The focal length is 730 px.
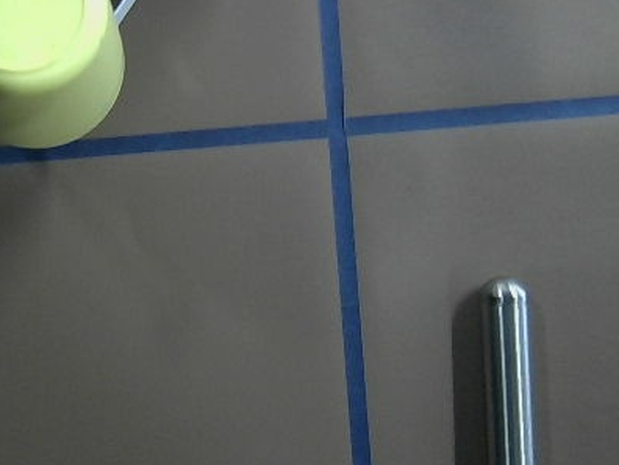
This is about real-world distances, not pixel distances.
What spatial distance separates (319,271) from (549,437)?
15.0cm

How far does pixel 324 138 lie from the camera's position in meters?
0.381

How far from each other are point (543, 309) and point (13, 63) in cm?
29.2

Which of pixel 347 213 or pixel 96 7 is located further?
pixel 347 213

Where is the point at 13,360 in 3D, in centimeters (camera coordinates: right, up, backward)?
(-16.0, -6.9, -38.1)

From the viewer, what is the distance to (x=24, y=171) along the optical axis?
1.226ft

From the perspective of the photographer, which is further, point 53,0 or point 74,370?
point 74,370

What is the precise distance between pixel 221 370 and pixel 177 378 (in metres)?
0.024

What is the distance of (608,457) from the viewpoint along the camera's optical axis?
402 mm

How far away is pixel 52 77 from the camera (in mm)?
222

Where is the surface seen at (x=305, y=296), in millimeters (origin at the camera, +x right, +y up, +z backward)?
(-2, -34, -387)

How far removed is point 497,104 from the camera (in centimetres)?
38.4

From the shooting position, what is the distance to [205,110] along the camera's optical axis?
0.376 m

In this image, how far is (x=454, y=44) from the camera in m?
0.380

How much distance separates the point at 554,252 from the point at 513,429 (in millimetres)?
93

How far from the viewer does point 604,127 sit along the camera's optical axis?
1.272ft

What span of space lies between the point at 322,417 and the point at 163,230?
0.131 metres

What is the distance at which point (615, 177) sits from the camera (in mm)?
390

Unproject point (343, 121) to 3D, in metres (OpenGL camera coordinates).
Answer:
(0.017, 0.058, -0.381)

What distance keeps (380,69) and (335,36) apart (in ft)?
0.095

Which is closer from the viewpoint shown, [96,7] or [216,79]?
[96,7]
